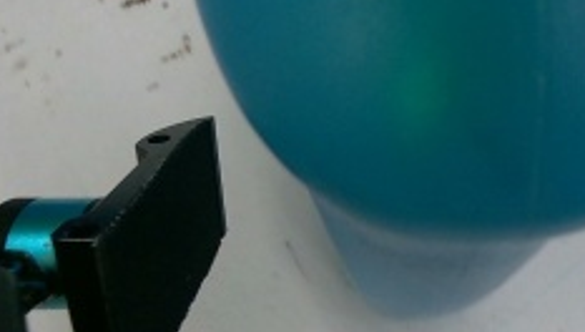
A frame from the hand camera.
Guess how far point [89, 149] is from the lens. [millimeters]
roughly 223 millimeters
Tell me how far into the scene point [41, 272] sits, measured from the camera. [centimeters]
roughly 7.7 centimeters
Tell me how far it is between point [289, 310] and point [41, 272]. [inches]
roughly 4.9 inches
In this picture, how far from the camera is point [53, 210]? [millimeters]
roughly 82 millimeters
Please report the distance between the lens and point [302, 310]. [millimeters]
roughly 192 millimeters
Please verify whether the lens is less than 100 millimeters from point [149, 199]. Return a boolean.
true
